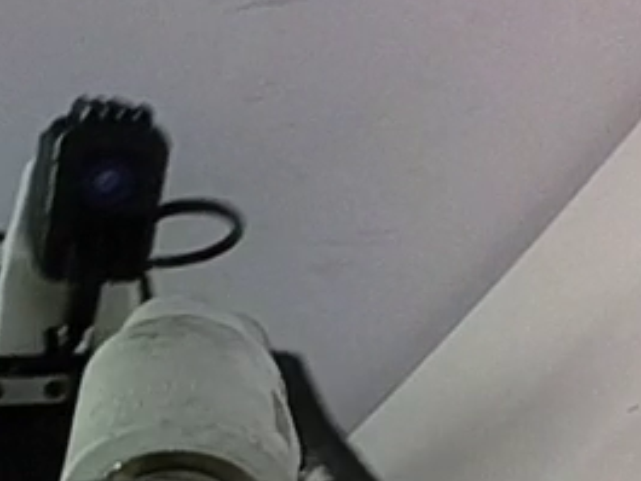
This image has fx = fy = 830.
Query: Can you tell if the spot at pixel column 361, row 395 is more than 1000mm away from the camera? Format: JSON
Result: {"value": false}
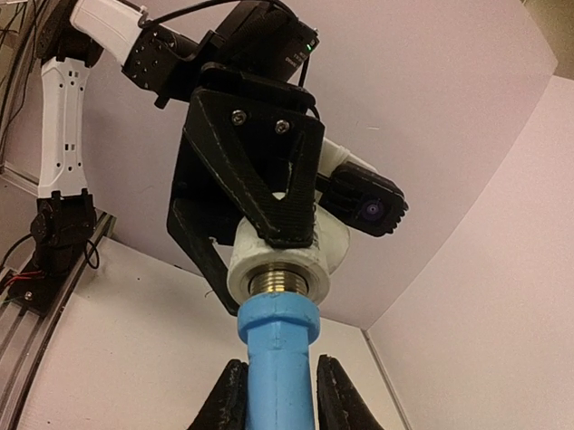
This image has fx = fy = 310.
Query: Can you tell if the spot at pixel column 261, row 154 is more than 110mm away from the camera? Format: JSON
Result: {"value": true}
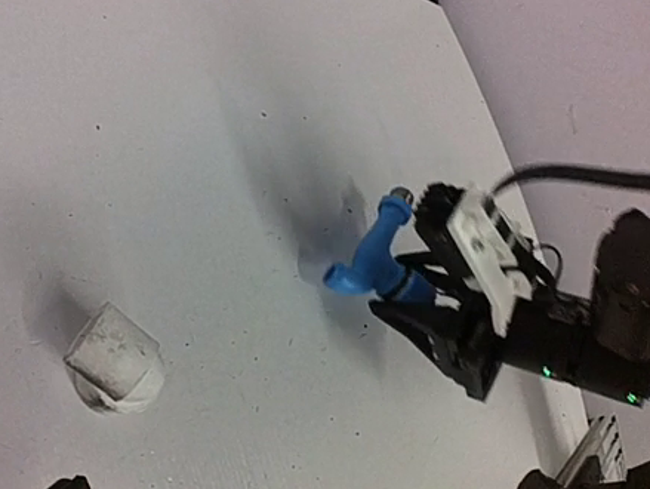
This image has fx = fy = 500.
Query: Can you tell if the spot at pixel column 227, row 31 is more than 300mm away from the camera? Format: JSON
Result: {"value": true}
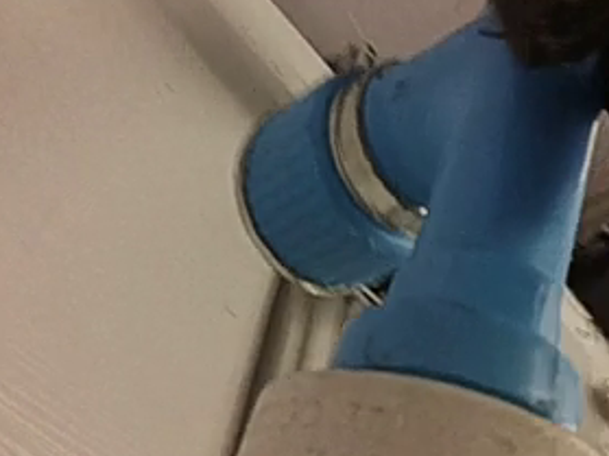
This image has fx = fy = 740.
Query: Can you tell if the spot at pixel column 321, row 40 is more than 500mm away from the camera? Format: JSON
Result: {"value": true}
